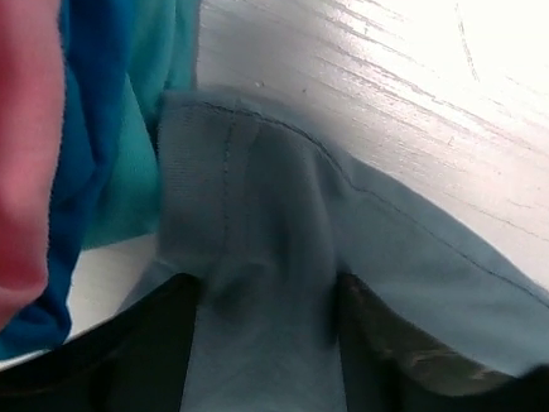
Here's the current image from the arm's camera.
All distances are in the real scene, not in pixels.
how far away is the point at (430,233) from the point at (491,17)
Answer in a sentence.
A string stretched from the point at (491,17) to the point at (430,233) would measure 2.3 in.
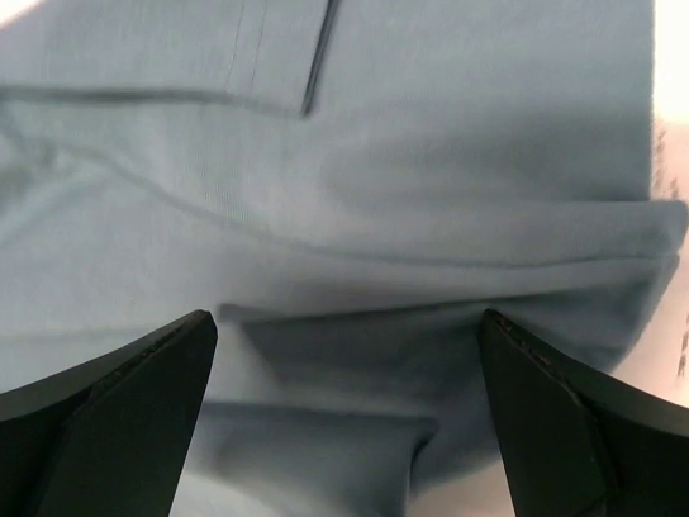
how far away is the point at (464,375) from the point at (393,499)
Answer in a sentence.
A string stretched from the point at (393,499) to the point at (464,375) would measure 2.2 in.
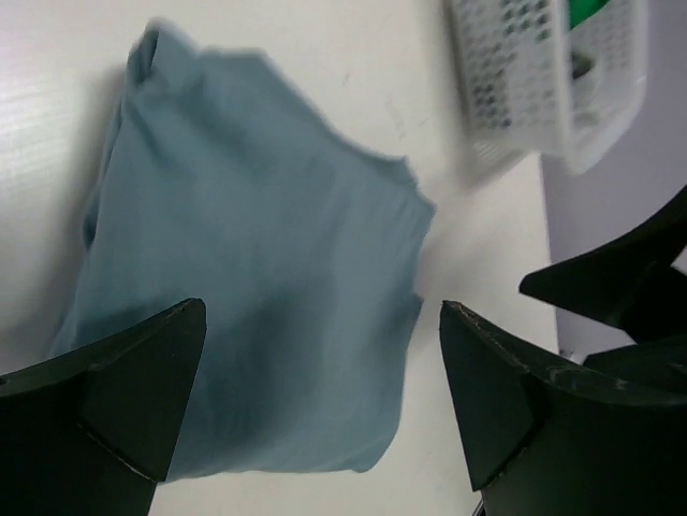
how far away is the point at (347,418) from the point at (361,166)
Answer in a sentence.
A string stretched from the point at (361,166) to the point at (347,418) would measure 6.4 in.
